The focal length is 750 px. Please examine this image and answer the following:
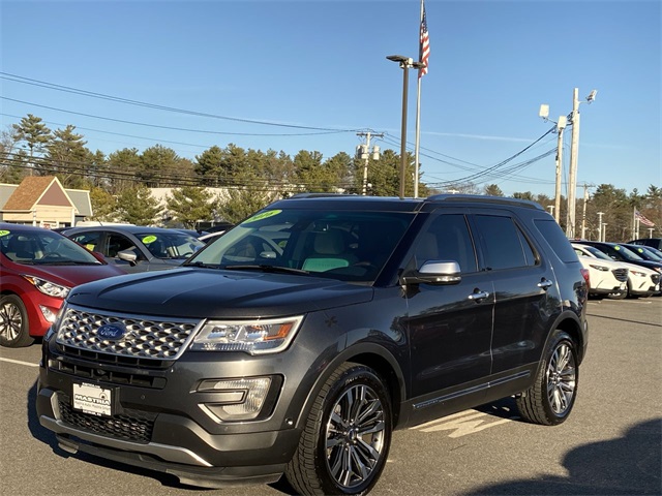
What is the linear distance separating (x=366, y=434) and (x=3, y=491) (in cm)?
219

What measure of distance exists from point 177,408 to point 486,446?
2.86m

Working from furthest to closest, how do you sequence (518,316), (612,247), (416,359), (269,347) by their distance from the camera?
(612,247)
(518,316)
(416,359)
(269,347)

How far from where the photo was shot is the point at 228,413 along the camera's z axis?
394cm

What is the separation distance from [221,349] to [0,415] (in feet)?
10.0

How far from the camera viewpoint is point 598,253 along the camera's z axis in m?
21.6

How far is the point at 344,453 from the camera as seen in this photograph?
175 inches

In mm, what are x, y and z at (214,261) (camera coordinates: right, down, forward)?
(-861, 103, 5535)

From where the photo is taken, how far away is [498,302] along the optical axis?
18.7ft

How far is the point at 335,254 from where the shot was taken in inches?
206

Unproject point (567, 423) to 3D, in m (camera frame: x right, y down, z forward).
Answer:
(2.13, 1.58, 6.75)

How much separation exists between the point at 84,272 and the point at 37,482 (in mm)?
5248

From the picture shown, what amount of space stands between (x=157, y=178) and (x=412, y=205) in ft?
252

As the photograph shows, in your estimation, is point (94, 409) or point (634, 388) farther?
point (634, 388)

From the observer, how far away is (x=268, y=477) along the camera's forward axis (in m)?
4.04

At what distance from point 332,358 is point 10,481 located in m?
2.18

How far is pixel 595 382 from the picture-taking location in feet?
28.5

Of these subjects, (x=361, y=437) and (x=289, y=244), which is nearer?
(x=361, y=437)

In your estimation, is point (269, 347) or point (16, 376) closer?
point (269, 347)

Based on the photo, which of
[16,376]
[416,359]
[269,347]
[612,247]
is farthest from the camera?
[612,247]

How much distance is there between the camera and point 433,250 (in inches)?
212

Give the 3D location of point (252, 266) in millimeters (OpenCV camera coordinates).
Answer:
(-548, 127, 5250)

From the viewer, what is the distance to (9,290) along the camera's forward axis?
920cm
